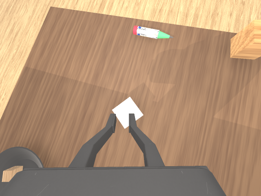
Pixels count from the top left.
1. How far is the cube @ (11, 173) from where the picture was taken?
The cube @ (11, 173) sits about 206 millimetres away.
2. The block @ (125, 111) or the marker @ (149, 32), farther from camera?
It would be the marker.
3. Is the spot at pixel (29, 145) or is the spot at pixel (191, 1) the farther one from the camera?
The more distant is the spot at pixel (191, 1).
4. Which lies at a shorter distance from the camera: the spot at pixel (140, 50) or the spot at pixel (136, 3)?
Closer: the spot at pixel (140, 50)
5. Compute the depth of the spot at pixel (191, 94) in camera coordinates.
Roughly 213 millimetres from the viewpoint.
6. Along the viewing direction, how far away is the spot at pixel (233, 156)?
The camera is 187 millimetres from the spot at pixel (233, 156).
